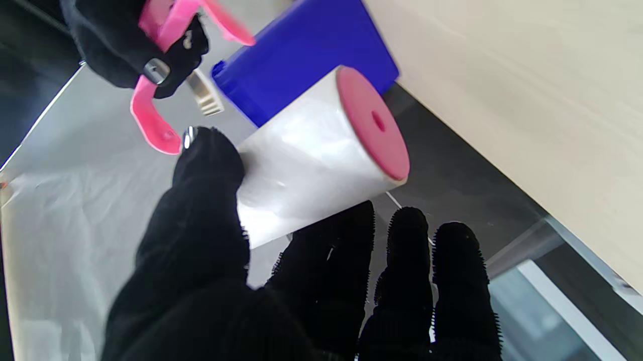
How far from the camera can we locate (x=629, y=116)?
0.19 meters

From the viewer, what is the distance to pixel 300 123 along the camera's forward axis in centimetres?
9.1

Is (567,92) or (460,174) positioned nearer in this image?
(567,92)

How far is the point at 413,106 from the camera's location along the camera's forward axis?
0.58 m

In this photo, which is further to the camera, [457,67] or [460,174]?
[460,174]

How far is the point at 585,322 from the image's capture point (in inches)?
15.80

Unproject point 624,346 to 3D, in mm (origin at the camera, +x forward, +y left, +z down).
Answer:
(382, -446, 229)

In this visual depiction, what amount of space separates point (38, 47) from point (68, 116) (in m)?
4.85

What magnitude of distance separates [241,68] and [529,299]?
0.56m

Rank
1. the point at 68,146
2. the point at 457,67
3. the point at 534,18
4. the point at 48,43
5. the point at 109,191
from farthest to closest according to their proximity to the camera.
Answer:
the point at 48,43, the point at 68,146, the point at 109,191, the point at 457,67, the point at 534,18

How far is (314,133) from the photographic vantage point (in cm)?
8.9

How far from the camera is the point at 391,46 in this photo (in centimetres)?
42.9

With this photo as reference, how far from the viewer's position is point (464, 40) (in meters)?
0.28

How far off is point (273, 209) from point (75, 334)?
0.86 metres

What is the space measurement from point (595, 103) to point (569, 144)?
64 millimetres

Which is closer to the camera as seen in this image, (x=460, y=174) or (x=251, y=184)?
(x=251, y=184)

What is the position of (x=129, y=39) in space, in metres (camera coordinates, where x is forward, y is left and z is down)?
(0.176, 0.119, -0.096)

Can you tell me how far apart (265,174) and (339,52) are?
0.39 metres

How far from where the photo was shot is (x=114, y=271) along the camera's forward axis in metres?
0.67

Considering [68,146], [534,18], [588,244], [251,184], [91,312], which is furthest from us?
[68,146]

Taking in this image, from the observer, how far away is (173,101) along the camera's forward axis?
2.738 ft

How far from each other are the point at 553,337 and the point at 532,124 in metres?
0.34

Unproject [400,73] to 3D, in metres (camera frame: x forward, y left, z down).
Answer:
(0.476, -0.149, -0.198)
